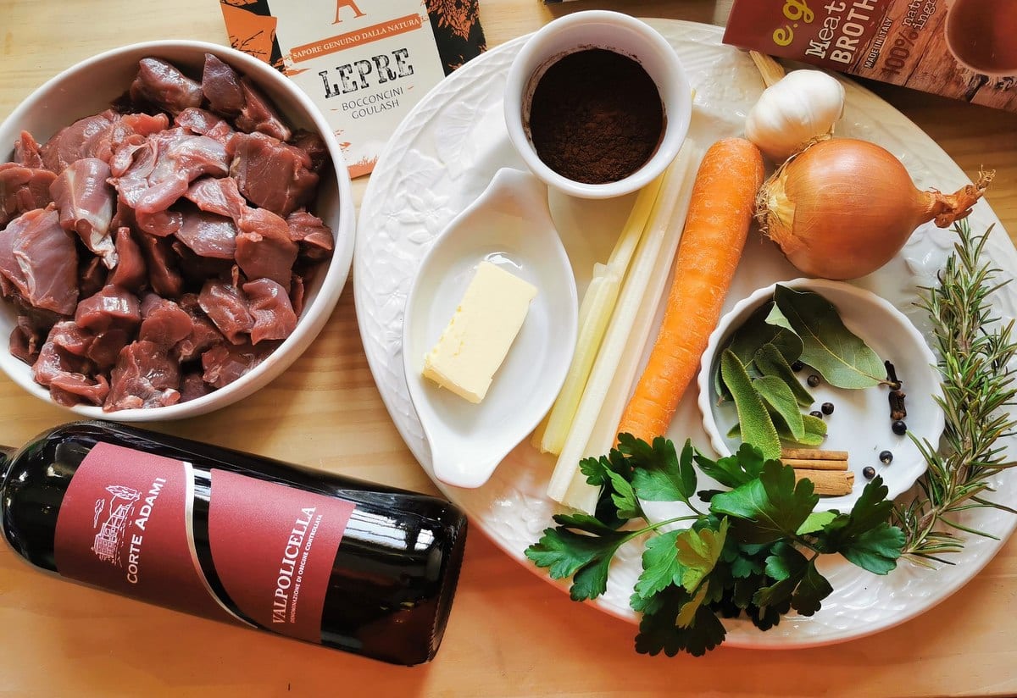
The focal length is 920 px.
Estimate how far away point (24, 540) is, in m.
0.39
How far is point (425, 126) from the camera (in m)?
0.46
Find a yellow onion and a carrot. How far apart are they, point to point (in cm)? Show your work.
Yellow onion: at (851, 207), depth ≈ 42.0 cm
Carrot: at (697, 283), depth ≈ 45.0 cm
Gap in the image plane ≈ 7.2 cm
Depth gap = 45.0 - 42.0 = 3.0 cm
Total distance = √(gap in the image plane² + depth gap²) = √(7.2² + 3.0²) = 7.8 cm
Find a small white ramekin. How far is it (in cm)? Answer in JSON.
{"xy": [614, 41], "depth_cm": 44.0}
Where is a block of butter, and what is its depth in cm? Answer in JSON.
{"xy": [480, 332], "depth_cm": 42.9}
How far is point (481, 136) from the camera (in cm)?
46.3
